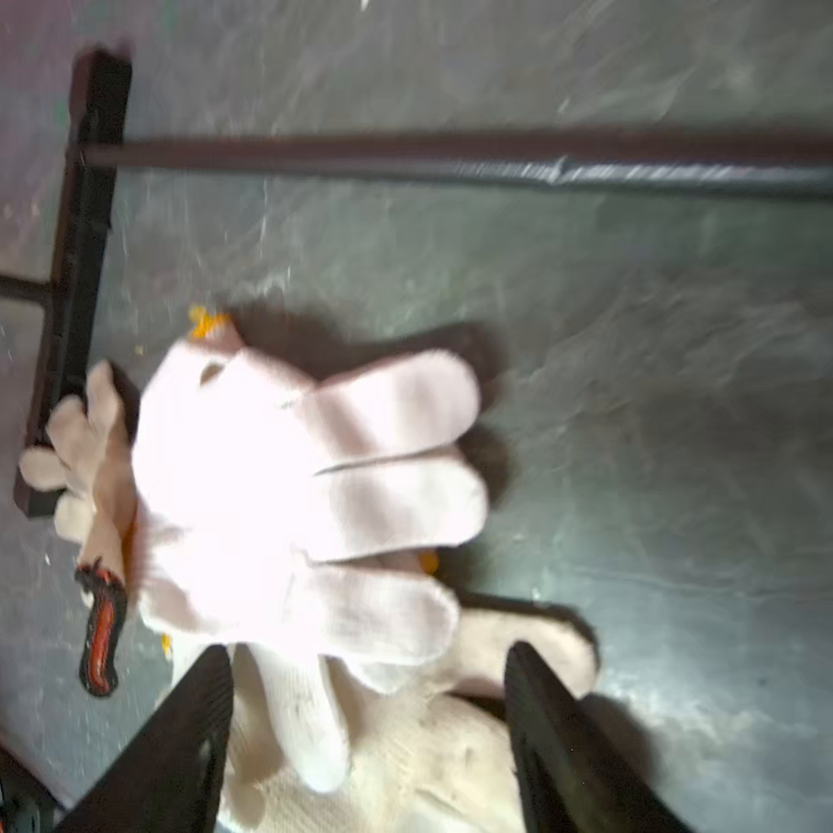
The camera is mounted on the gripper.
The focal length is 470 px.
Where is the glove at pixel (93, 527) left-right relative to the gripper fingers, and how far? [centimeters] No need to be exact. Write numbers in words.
Left thirteen centimetres
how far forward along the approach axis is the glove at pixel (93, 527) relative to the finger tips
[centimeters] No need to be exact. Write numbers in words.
Ten centimetres
